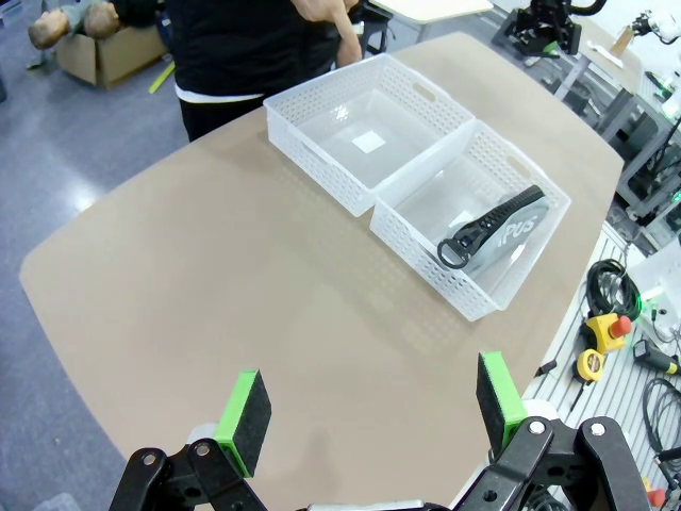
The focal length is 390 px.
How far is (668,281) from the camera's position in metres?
0.665

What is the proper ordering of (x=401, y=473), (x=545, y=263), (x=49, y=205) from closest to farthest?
(x=401, y=473) < (x=545, y=263) < (x=49, y=205)

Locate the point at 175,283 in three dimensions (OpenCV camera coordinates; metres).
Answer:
(-0.203, 0.027, 0.439)

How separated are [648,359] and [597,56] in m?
1.512

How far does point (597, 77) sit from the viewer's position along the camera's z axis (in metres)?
2.880

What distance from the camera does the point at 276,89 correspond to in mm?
694

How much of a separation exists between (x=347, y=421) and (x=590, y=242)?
0.568 meters

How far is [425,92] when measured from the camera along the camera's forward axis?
0.717m

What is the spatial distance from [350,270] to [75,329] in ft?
1.178

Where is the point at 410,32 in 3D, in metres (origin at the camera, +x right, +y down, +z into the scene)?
(0.498, -1.677, 2.452)

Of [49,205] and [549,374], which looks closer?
[549,374]

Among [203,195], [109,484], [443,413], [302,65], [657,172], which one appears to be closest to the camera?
[443,413]

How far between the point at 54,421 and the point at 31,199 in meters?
1.044

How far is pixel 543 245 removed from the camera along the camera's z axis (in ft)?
1.619

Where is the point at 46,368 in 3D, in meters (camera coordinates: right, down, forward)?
(-1.097, 0.397, 1.092)

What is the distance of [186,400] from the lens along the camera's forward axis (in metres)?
0.379

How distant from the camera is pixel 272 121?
0.530m

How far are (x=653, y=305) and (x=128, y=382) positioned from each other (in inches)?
41.12

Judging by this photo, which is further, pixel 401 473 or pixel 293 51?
pixel 293 51

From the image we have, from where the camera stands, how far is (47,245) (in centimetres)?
41.8

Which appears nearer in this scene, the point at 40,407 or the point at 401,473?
the point at 401,473

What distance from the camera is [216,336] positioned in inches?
16.60

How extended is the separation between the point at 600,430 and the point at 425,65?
2.874 feet
